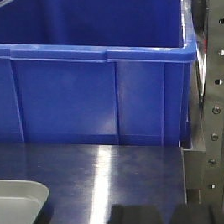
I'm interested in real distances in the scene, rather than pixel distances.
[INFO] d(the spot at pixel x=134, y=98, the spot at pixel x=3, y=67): 17.2 centimetres
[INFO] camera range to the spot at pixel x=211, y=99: 67.4 centimetres
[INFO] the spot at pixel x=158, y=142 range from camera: 58.2 centimetres
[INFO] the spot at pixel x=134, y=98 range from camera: 55.8 centimetres
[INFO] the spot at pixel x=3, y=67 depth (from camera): 56.1 centimetres
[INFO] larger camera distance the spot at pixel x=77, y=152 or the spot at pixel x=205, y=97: the spot at pixel x=205, y=97
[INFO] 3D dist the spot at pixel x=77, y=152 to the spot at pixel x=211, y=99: 25.0 centimetres
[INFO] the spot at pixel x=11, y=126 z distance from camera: 60.1 centimetres
